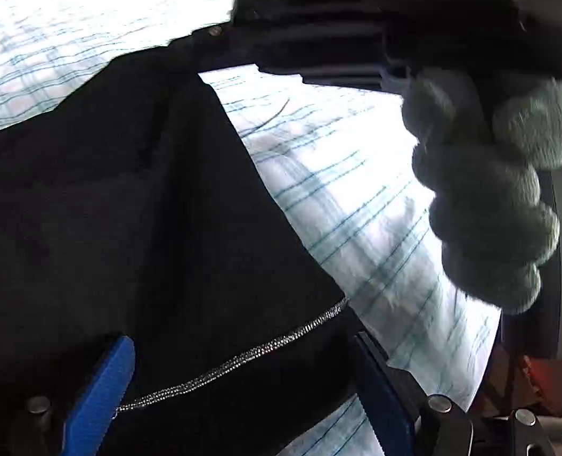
[request] Find the distance between the point at (x=95, y=130) and the camera. Report lengths in inches.
[reply] 5.6in.
[request] Which is closer: the point at (x=184, y=291), the point at (x=365, y=392)?
[reply] The point at (x=365, y=392).
[request] At what distance from the camera does the point at (x=266, y=354) appear, in inches?
[reply] 4.6in.
[request] distance from the point at (x=296, y=79) to the point at (x=218, y=295), in inches?
[reply] 11.3in.
[request] Using depth, how far is the point at (x=365, y=392) from the point at (x=184, y=291), in inches?
[reply] 3.0in.
